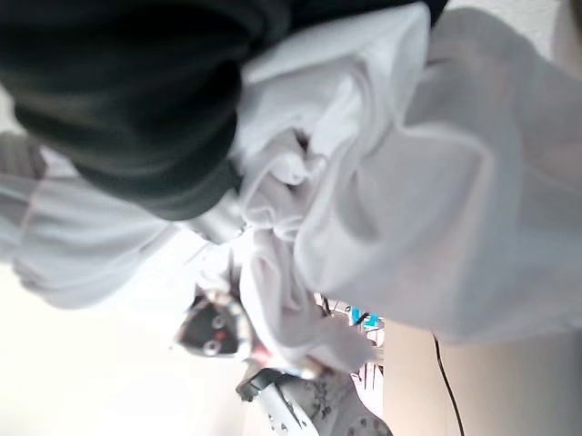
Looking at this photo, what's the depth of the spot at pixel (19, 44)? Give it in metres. I'd estimate 0.073 metres.
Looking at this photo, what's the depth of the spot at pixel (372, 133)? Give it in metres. I'd estimate 0.096 metres.
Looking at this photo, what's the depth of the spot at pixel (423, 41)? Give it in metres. I'd estimate 0.085 metres.
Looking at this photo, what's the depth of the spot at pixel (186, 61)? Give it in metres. I'd estimate 0.064 metres.
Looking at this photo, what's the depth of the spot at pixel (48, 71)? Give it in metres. I'd estimate 0.079 metres.
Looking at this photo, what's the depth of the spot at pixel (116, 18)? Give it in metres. I'd estimate 0.075 metres.
